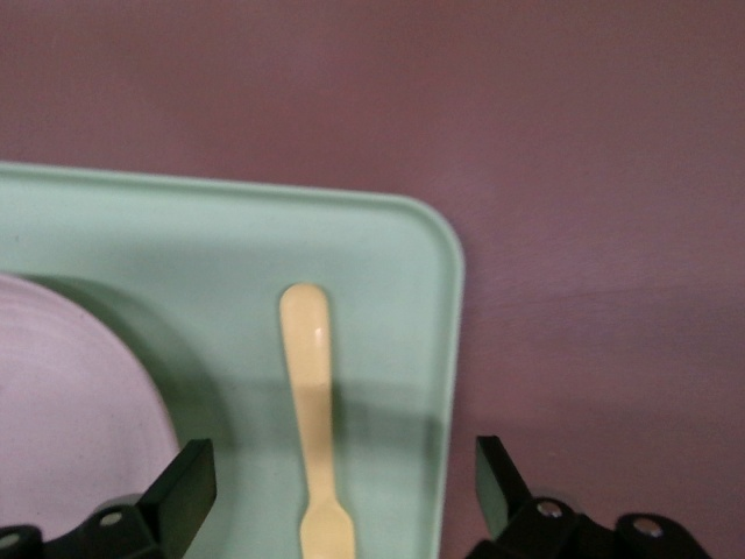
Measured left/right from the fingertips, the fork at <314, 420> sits 17 mm left.
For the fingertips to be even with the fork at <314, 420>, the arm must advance 47 mm.
